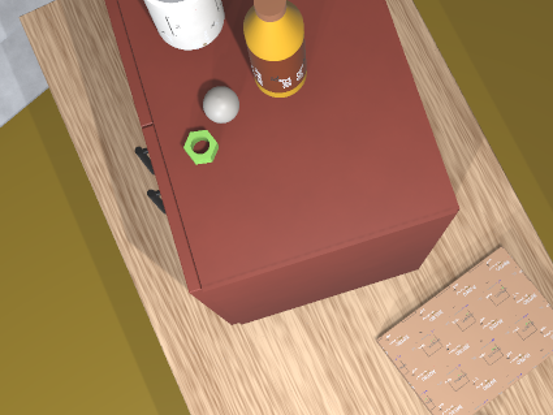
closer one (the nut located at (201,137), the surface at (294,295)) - The nut located at (201,137)
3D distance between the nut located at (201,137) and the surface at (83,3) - 62 cm
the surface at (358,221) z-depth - 91 cm
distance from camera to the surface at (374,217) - 91 cm
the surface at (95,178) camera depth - 137 cm
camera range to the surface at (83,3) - 144 cm
